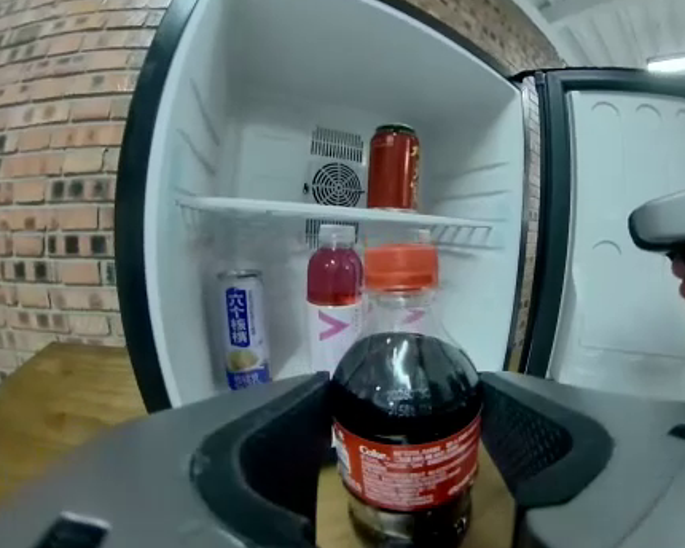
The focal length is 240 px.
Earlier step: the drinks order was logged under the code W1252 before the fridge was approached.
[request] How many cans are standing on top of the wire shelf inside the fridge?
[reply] Just one can
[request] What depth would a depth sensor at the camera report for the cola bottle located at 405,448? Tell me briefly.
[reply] Approximately 0.084 metres.
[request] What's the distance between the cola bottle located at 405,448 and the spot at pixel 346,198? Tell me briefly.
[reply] ~0.347 metres
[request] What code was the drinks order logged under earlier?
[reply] The drinks order was logged under the code W1252.
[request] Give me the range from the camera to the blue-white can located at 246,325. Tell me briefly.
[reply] The blue-white can located at 246,325 sits about 0.246 metres away.
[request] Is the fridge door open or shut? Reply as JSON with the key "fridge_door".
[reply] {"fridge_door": "open"}
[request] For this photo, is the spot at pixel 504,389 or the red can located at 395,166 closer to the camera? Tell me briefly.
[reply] The closer one is the spot at pixel 504,389.
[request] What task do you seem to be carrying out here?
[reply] I seem to be moving a bottle of cola into or out of a fridge.
